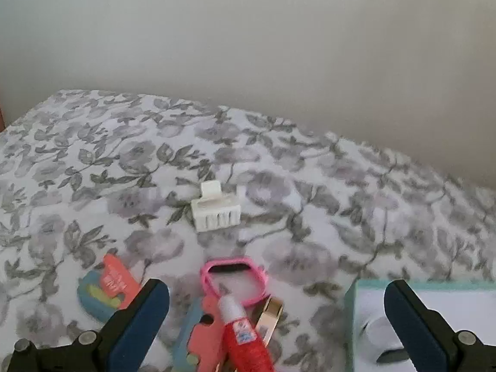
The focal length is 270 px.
Edge to edge, the white hair clip at [216, 208] spans 0.053 m.
Of the white hair clip at [216, 208] and the tray at [352, 342], the more distant from the viewpoint is the white hair clip.
The distance between the camera and the red tube at [244, 347] comes out to 0.172 m.
